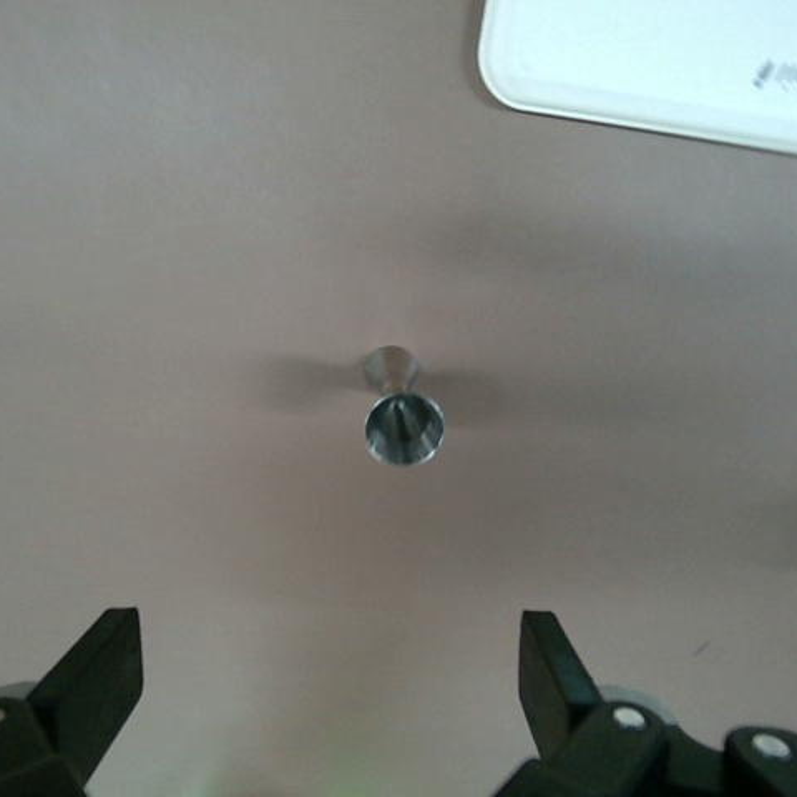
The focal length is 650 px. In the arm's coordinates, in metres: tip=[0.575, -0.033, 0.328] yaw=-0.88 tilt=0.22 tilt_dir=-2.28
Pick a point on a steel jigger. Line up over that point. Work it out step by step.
Steel jigger: at (402, 424)
Spot straight below the gripper: (339, 353)
Gap right in the image ≈ 0.037 m
Gap up in the image ≈ -0.019 m
Image right, in the arm's axes = (cos(yaw), sin(yaw)) = (cos(-0.88), sin(-0.88)) = (0.637, -0.771)
Image up, in the arm's axes = (-sin(yaw), cos(yaw)) = (0.771, 0.637)
Move = gap right · image right + gap up · image up = 0.037 · (0.637, -0.771) + (-0.019) · (0.771, 0.637) = (0.009, -0.041) m
Target = tip + move = (0.575, -0.033) + (0.009, -0.041) = (0.584, -0.074) m
Length of the move = √(0.009² + (-0.041)²) = 0.042 m
Already lined up (within 0.02 m)? 0.042 ≥ 0.02, so no
